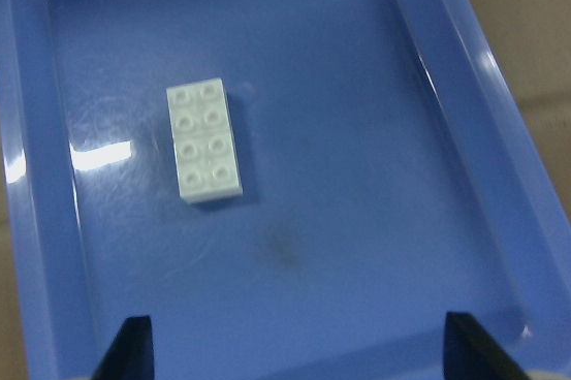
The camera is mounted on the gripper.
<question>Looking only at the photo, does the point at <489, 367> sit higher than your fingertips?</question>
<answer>No.</answer>
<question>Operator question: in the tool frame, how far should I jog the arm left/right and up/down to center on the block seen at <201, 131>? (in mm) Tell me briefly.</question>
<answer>It's 44 mm to the left and 58 mm up.</answer>
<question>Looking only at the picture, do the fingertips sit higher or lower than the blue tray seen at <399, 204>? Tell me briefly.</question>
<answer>In the picture, the fingertips appear lower than the blue tray seen at <399, 204>.</answer>
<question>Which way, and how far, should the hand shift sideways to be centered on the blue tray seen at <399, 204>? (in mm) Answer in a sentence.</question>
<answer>Measured sideways from the fingers, the position of the blue tray seen at <399, 204> is 63 mm to the right.</answer>
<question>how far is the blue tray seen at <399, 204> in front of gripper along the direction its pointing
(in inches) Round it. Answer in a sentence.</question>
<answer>The remaining forward travel before the fingers are even with the blue tray seen at <399, 204> is 4 in.</answer>
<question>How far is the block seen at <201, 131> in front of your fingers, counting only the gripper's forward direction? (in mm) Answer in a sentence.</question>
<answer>The axial distance from the jaws to the block seen at <201, 131> is 109 mm.</answer>
